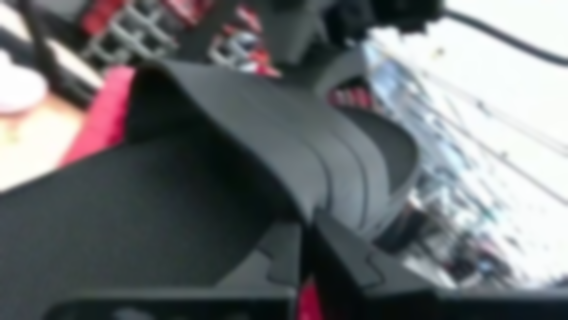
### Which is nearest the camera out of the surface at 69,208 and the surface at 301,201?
surface at 301,201

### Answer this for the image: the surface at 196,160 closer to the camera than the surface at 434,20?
yes

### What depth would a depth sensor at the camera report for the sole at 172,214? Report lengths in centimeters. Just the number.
13.2

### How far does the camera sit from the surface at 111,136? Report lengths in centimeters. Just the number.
22.6

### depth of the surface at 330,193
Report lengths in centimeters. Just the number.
10.9

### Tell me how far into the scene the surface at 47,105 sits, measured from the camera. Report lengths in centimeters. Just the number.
49.9

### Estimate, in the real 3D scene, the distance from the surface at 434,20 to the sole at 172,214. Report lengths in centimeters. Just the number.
20.4

